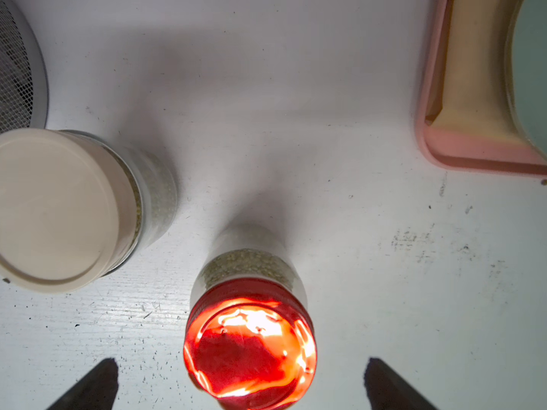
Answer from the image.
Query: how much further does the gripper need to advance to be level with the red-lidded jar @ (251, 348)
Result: roughly 0.7 inches
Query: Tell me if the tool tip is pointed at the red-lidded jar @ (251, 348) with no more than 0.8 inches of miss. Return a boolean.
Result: true
